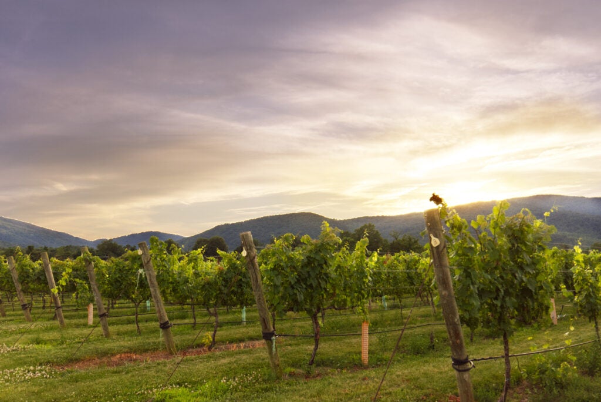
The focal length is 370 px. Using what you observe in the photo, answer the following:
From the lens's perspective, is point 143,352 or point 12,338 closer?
point 143,352

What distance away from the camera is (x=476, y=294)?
6.07 metres

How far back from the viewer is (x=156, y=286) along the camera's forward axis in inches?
443

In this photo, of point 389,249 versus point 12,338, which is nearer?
point 12,338

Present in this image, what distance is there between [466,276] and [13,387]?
10441 millimetres

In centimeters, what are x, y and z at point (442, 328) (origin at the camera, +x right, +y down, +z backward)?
(627, 560, -1631)

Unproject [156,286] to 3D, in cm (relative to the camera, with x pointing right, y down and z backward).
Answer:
(-438, 260, -1125)

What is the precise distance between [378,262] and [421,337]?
593 centimetres

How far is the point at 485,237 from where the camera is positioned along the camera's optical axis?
6316 millimetres

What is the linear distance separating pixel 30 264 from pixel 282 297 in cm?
2188

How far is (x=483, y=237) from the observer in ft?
20.8

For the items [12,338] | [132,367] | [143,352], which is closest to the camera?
[132,367]

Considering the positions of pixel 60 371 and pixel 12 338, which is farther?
pixel 12 338

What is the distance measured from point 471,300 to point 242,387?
212 inches

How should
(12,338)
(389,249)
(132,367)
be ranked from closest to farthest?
(132,367) < (12,338) < (389,249)

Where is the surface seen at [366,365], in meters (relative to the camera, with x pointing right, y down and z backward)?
(1.92, 4.79, -10.76)

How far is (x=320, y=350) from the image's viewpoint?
40.5 feet

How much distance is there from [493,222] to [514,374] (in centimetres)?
398

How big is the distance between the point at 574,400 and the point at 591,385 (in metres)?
0.83

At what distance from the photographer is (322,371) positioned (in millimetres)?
10016

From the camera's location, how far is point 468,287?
6.12 meters

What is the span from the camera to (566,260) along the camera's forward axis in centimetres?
1917

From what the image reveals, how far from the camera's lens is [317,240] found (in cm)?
1089
